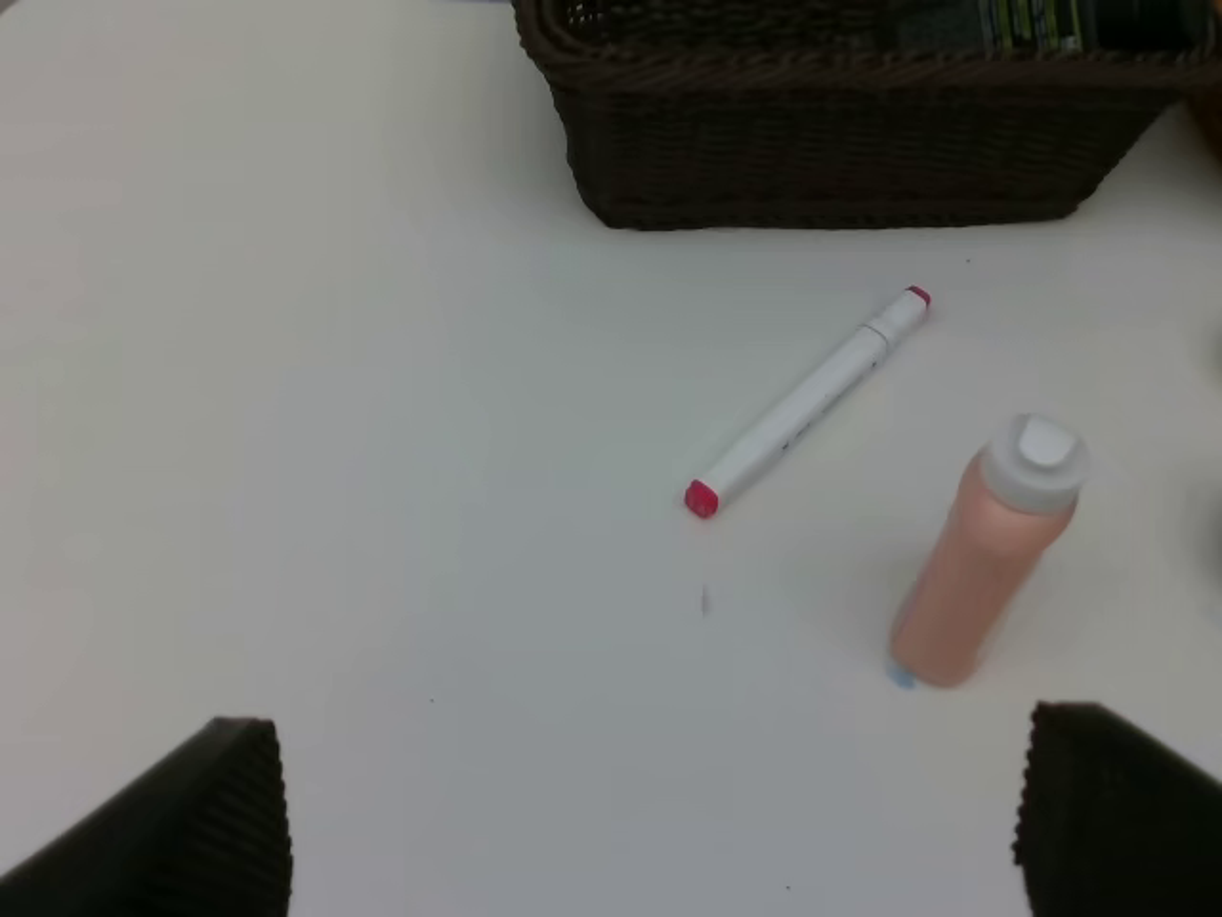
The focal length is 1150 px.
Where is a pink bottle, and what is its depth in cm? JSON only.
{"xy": [1020, 486], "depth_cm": 32.5}
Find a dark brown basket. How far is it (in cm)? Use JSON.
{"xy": [715, 113], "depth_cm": 44.3}
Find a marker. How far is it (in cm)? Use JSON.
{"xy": [774, 434], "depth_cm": 45.3}
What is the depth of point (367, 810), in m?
0.382
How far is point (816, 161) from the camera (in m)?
0.481
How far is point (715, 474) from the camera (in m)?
0.440
